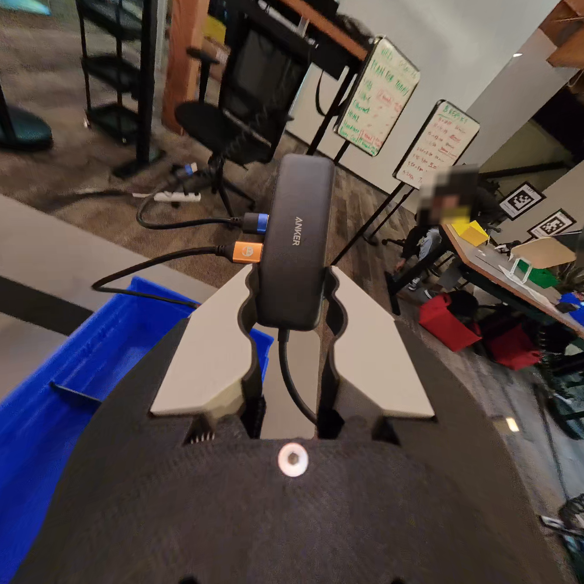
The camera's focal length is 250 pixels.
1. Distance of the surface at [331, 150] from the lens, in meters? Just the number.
3.902
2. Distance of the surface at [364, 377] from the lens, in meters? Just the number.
0.071
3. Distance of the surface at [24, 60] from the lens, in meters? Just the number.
1.908
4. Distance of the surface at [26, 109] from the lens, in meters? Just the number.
1.590
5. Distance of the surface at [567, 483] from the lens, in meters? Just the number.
1.843
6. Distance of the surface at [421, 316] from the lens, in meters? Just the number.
2.264
